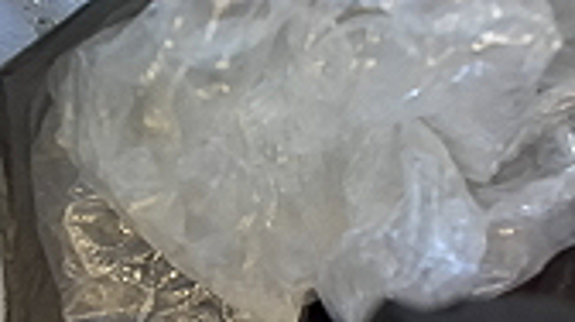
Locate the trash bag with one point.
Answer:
[258, 145]

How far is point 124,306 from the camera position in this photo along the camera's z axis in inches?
5.97
